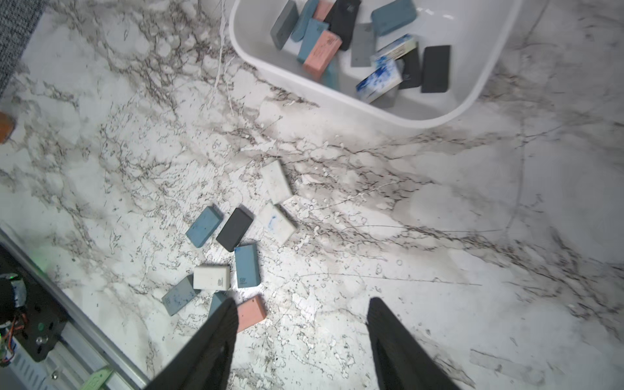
> I'd like the distance from the camera to the point at (475, 306).
21.3 cm
> What distance is the point at (316, 148) from the camera at?
26.6 cm
> Find the distance between the point at (202, 372) and the camera.
6.7 cm
> Is the point at (276, 292) located more distant from the camera compared to the point at (52, 102)? Yes or no?
No
> What depth does the camera see the point at (217, 258) at?
27.7 cm
